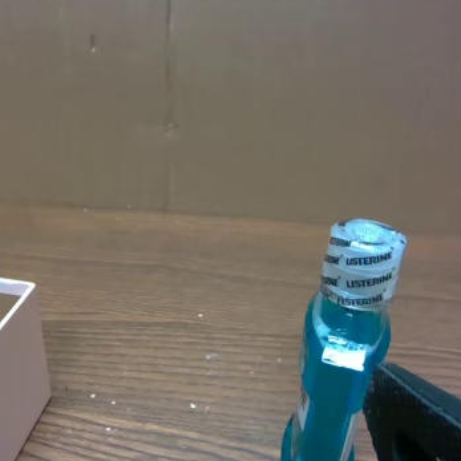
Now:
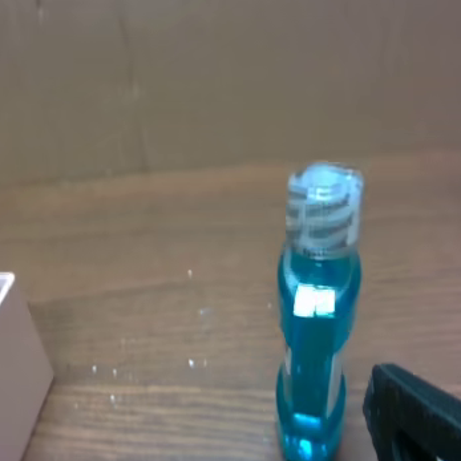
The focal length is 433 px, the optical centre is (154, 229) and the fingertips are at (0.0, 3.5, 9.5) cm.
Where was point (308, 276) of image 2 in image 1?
[337, 325]
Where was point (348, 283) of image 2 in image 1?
[379, 340]
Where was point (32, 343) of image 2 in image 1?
[37, 358]
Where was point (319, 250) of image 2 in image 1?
[354, 300]
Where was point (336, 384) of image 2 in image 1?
[347, 452]
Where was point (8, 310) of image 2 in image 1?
[21, 320]
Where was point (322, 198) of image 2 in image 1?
[365, 247]
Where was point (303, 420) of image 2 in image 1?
out of view
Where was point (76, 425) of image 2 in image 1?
[66, 451]
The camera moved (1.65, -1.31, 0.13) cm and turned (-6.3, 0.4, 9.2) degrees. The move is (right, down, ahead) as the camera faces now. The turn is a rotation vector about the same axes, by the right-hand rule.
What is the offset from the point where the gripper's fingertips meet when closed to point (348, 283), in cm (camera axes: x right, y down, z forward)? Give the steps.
In image 1: (379, 340)
Lens distortion: small
With the camera's turn undone = (379, 340) rotated by (6.3, -0.4, -9.2) degrees = (382, 254)
Parallax in x = 382 - 348 = 34 px
Pixels from centre = 382 - 154 = 228 px
Depth = (focal length * move right - pixels from centre * move ahead) / parallax = (433 * 1.65 - 228 * 0.13) / 34 = (714.45 - 29.64) / 34 = 684.81 / 34 = 20.1 cm
Right of the camera = (x - centre x) * depth / focal length = (348 - 154) * 20.1 / 433 = 9.0 cm
Down from the camera = (y - centre y) * depth / focal length = (283 - 229) * 20.1 / 433 = 2.5 cm
Offset = (right, down, depth) - fingertips = (9.0, 2.5, 20.1) - (0.0, 3.5, 9.5) = (9.0, -1.0, 10.6) cm
Between the fingers? no
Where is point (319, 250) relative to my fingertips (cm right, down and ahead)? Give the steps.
In image 1: (354, 300)
Lens distortion: small
With the camera's turn undone = (354, 300) rotated by (6.3, -0.4, -9.2) degrees = (354, 220)
Parallax in x = 354 - 319 = 35 px
Pixels from centre = 354 - 154 = 200 px
Depth = (focal length * move right - pixels from centre * move ahead) / parallax = (433 * 1.65 - 200 * 0.13) / 35 = (714.45 - 26) / 35 = 688.45 / 35 = 19.7 cm
Right of the camera = (x - centre x) * depth / focal length = (319 - 154) * 19.7 / 433 = 7.5 cm
Down from the camera = (y - centre y) * depth / focal length = (250 - 229) * 19.7 / 433 = 1.0 cm
Offset = (right, down, depth) - fingertips = (7.5, 1.0, 19.7) - (0.0, 3.5, 9.5) = (7.5, -2.5, 10.2) cm
Between the fingers? no
